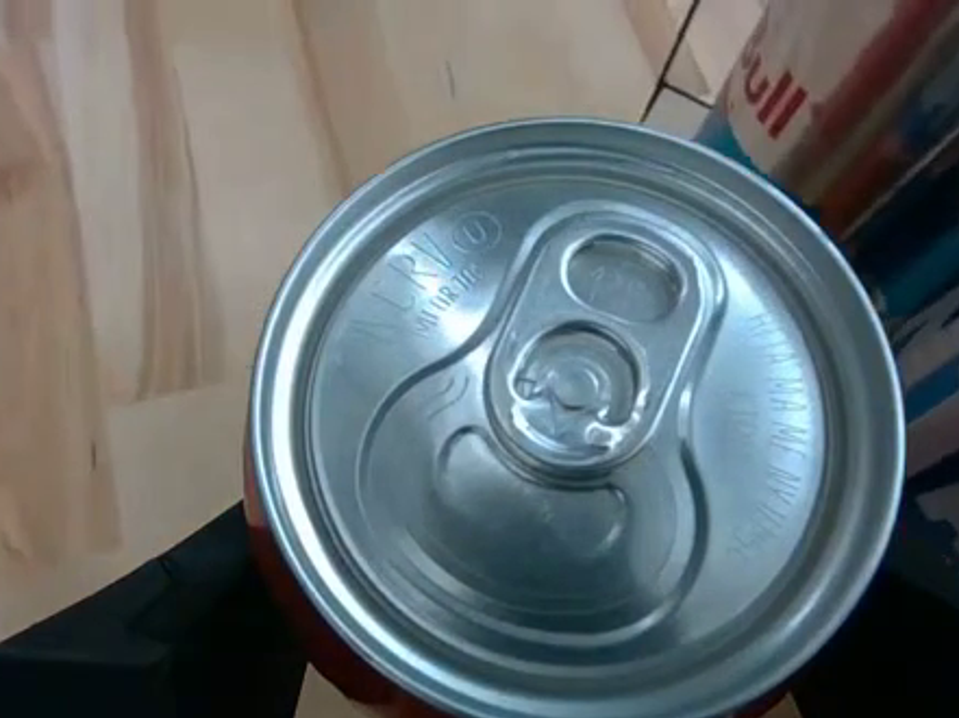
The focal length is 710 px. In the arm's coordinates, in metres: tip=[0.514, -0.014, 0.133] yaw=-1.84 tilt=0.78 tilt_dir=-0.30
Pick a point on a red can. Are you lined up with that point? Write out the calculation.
Red can: at (579, 414)
Going straight down, the gripper lands at: (551, 505)
Offset right in the picture ~ -0.004 m
Offset up in the picture ~ -0.002 m
Picture right, in the arm's axes = (cos(yaw), sin(yaw)) = (cos(-1.84), sin(-1.84)) = (-0.266, -0.964)
Picture up, in the arm's axes = (-sin(yaw), cos(yaw)) = (0.964, -0.266)
Move = offset right * picture right + offset up * picture up = -0.004 * (-0.266, -0.964) + (-0.002) * (0.964, -0.266) = (-0.001, 0.004) m
New position = tip + move = (0.514, -0.014) + (-0.001, 0.004) = (0.513, -0.010) m
Length of the move = sqrt((-0.001)**2 + 0.004**2) = 0.004 m
Lined up (within 0.02 m)? 0.004 < 0.02, so yes
